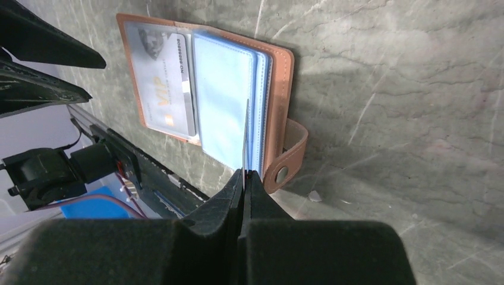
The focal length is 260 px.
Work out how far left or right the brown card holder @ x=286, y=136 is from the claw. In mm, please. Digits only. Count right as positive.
+24
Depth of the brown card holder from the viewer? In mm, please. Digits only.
163
